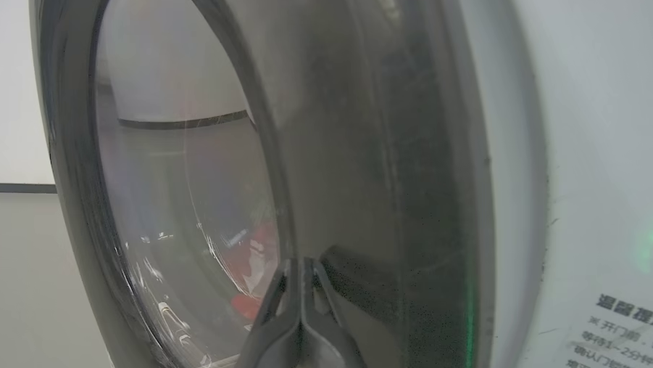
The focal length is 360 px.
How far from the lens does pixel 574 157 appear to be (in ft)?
0.320

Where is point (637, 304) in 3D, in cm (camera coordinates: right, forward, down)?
(8.4, 9.8, 3.3)

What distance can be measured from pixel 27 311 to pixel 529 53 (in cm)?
97.6

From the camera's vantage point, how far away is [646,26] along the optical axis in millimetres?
88

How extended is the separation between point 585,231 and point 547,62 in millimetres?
46

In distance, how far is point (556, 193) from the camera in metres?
0.101

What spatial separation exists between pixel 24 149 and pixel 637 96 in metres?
1.663

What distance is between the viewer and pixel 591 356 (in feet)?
0.348

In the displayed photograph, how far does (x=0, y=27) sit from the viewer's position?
1.060 m

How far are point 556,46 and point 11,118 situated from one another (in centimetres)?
164.3

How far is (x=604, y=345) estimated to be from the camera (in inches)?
4.09

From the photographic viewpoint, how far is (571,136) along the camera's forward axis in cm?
9.7

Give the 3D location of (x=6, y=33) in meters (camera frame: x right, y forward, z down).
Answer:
(-1.053, 1.056, -0.502)

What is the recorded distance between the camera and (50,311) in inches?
27.16

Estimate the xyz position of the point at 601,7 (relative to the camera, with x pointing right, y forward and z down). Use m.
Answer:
(0.067, 0.092, -0.043)

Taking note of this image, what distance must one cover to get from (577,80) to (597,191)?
0.097 ft

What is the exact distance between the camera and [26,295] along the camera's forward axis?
28.74 inches
